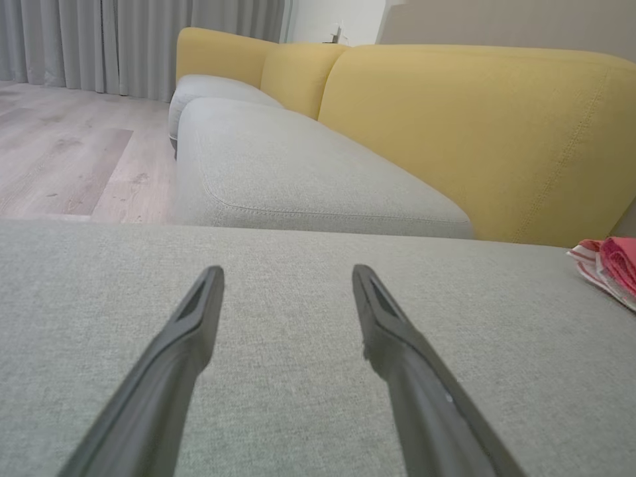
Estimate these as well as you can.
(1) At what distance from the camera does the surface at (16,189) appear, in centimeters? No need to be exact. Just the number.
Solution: 97
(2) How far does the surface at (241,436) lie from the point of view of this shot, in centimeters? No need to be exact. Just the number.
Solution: 13
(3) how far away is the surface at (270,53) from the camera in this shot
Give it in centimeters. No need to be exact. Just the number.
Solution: 234
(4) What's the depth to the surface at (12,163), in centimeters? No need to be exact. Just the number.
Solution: 114
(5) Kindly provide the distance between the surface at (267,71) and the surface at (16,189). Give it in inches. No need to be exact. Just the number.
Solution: 72
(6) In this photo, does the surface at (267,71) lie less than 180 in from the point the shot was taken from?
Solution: Yes
